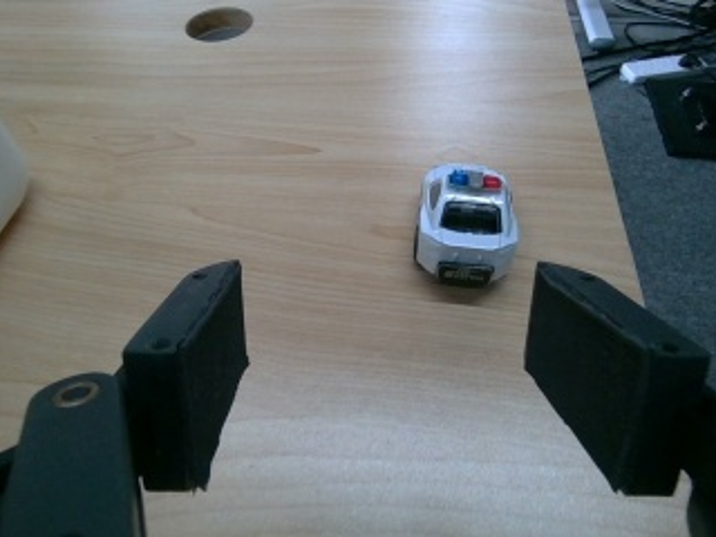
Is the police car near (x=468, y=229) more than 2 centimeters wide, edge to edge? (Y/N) Y
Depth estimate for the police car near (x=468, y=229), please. approx. 19.5 centimeters
